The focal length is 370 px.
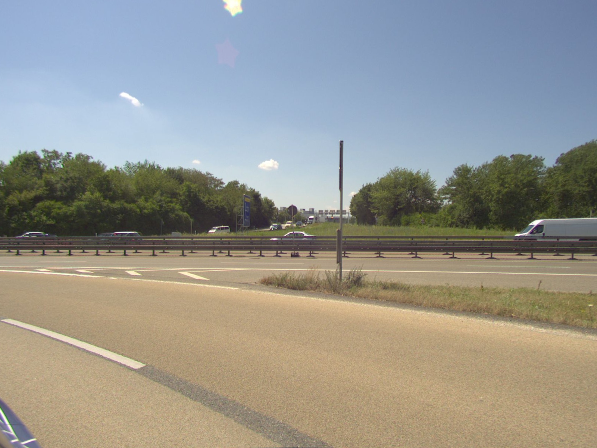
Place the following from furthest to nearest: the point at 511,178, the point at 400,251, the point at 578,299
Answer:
the point at 511,178 > the point at 400,251 > the point at 578,299

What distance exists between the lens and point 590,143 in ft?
204

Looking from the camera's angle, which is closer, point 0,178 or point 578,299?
point 578,299

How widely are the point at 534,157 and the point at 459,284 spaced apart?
71300 mm

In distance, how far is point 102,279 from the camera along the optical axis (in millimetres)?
10321

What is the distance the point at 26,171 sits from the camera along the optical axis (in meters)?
70.5

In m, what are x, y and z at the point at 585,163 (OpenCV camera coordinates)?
(44.43, -9.12, 58.16)

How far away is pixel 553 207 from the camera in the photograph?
6038cm

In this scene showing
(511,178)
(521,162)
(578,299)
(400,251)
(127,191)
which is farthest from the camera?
(127,191)

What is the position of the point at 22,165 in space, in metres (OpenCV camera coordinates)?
(-53.53, -11.03, 71.71)

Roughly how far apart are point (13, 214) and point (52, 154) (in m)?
18.0

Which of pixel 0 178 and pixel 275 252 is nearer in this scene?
pixel 275 252

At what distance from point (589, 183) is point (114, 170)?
8519cm

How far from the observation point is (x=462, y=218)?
70161 millimetres

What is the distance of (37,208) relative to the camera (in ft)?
215

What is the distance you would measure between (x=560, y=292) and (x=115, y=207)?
2930 inches

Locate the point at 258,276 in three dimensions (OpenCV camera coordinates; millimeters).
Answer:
(-1178, 1465, 10797)

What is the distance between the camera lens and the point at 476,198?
6794 centimetres

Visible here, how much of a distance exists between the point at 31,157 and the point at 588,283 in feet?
294

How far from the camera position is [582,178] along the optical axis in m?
58.4

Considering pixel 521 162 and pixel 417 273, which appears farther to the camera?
pixel 521 162

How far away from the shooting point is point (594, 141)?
62.2 meters

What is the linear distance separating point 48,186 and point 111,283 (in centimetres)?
7225
